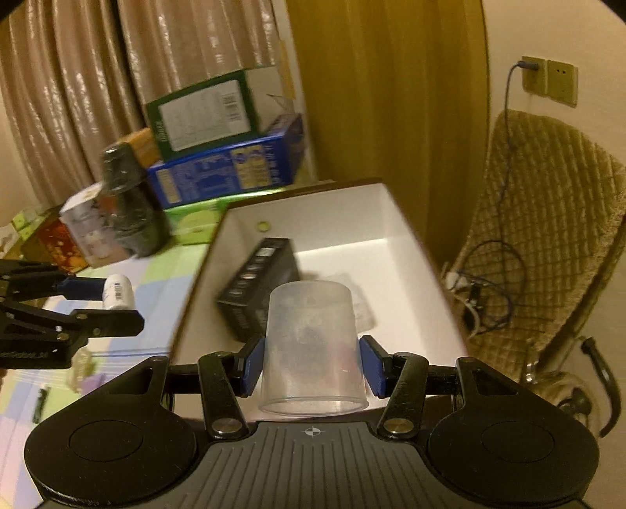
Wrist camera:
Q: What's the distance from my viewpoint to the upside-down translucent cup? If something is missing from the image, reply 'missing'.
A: It's 4.9 inches away.
